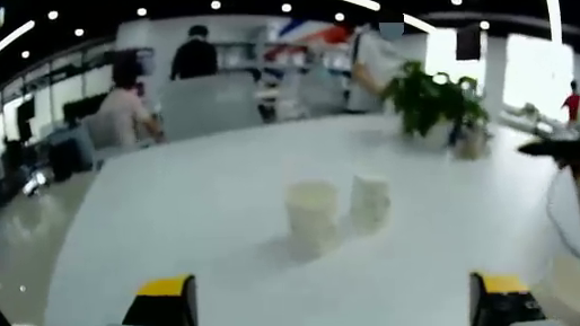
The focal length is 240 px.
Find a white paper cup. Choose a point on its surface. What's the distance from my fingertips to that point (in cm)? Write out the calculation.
Where the fingertips would meet: pixel (321, 267), depth ≈ 12.4 cm
White paper cup: pixel (310, 201), depth ≈ 30.0 cm
Ahead = object depth − fingertip depth = 30.0 − 12.4 = 17.6 cm
Right of the fingertips ≈ -1.6 cm
Down from the fingertips ≈ -1.7 cm
Total distance = √(ahead² + right² + down²) = √(17.6² + (-1.6)² + (-1.7)²) = 17.8 cm
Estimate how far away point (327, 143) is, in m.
0.80
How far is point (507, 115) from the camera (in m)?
2.70
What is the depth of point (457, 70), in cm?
483.1
